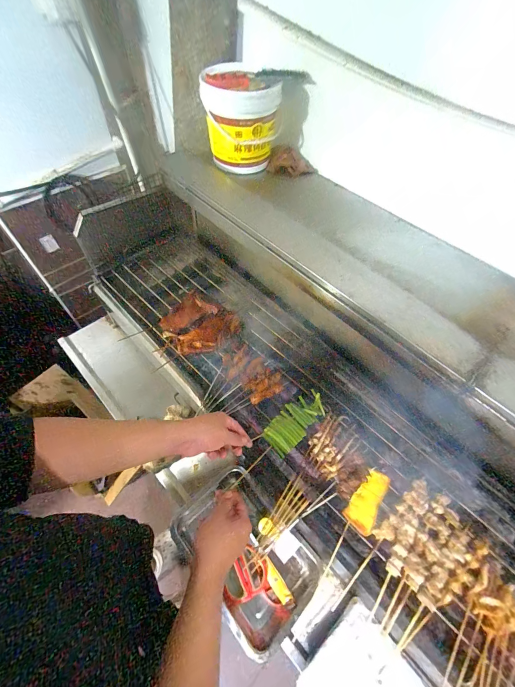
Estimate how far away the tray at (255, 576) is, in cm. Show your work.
Edges: (185, 506), (289, 632)
Physical size: about 36.6 cm
Apparent size = sqrt((289 - 185)^2 + (632 - 506)^2) = 163 px
Focal length: about 290 px
Depth = focal length * physical size / apparent size = 290 * 36.6 / 163 = 65.1 cm
